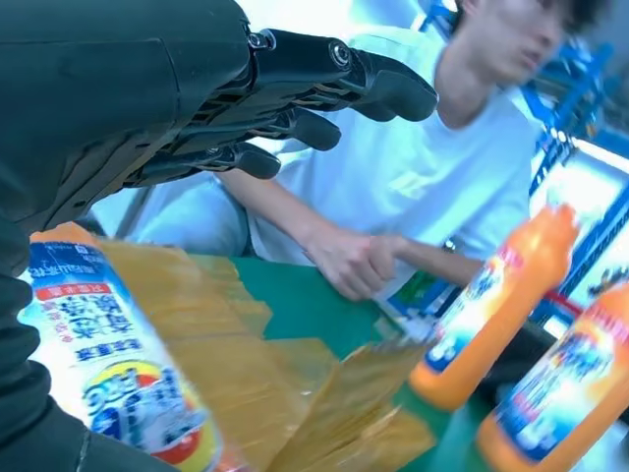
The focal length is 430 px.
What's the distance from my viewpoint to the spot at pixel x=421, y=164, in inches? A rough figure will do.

Maybe 32 in.

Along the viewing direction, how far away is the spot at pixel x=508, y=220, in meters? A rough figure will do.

The camera is 0.88 m from the spot at pixel x=508, y=220.

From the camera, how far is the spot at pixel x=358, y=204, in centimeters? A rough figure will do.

Roughly 83 cm from the viewpoint.

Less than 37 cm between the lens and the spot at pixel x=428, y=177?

No

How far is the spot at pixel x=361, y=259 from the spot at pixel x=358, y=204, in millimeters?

That's roughly 209 mm.

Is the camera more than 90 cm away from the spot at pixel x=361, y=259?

No

